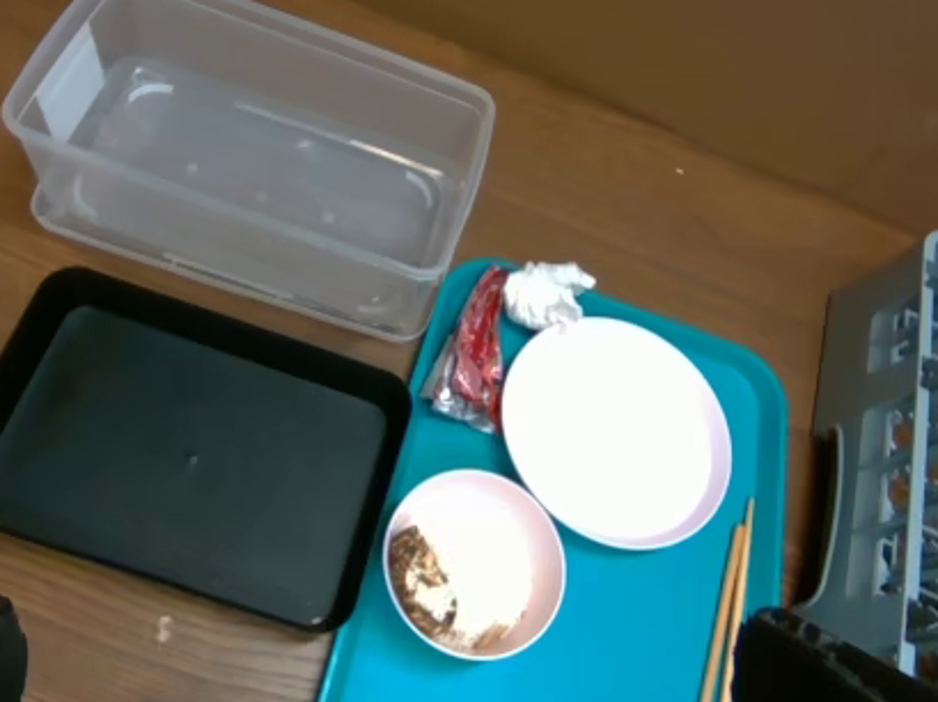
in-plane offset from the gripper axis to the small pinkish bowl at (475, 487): right: 2 inches, then down: 9 inches
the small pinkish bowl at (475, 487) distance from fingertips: 16 inches
